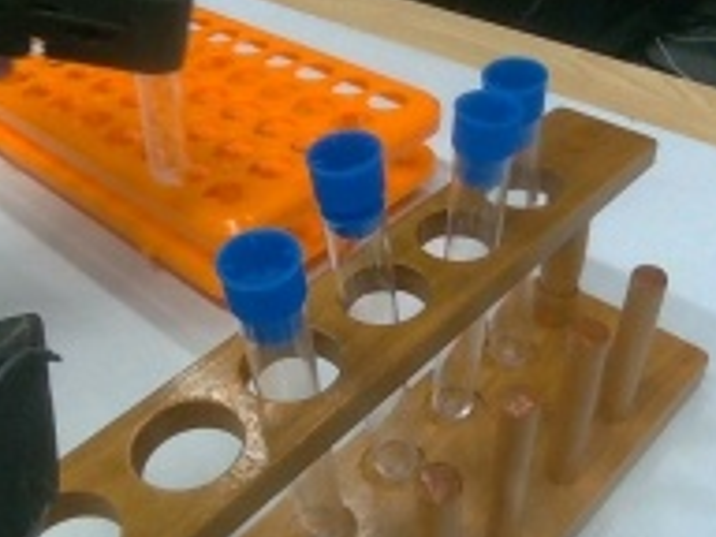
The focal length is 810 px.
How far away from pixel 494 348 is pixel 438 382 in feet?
0.118

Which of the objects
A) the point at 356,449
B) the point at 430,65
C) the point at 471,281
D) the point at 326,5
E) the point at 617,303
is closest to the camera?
the point at 471,281

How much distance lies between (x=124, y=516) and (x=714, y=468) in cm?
18.6

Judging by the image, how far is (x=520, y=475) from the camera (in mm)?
195

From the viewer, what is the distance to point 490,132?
0.607 ft

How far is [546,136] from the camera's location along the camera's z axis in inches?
9.74

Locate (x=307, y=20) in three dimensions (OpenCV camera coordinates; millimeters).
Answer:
(-33, -162, 538)

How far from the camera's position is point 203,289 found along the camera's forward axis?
31.4cm

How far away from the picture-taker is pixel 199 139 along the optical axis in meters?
0.335

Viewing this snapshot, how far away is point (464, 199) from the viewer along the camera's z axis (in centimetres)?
20.3

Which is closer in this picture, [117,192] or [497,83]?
[497,83]

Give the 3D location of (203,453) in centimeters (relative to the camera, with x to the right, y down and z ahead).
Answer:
(-5.1, 6.2, 26.8)

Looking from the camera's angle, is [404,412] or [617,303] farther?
[617,303]

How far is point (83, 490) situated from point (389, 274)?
82mm

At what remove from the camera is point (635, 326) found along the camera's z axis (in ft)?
0.729

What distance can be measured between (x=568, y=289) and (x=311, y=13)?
0.394 m

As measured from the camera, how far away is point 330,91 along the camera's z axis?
14.16 inches

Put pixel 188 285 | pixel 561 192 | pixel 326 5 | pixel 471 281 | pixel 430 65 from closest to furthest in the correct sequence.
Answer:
pixel 471 281
pixel 561 192
pixel 188 285
pixel 430 65
pixel 326 5

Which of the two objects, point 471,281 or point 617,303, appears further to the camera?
point 617,303

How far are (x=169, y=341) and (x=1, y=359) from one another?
237 mm

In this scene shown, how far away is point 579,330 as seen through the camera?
201 millimetres

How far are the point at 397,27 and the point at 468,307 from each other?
1.373 ft

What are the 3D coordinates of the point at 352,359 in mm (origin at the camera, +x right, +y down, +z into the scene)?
(-1, 20, 179)
